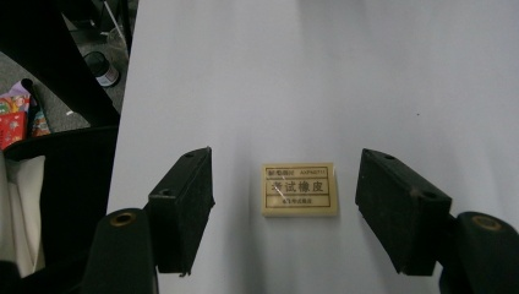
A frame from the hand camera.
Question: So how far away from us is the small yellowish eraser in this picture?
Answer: approx. 11.6 centimeters

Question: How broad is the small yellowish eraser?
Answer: approx. 3.2 centimeters

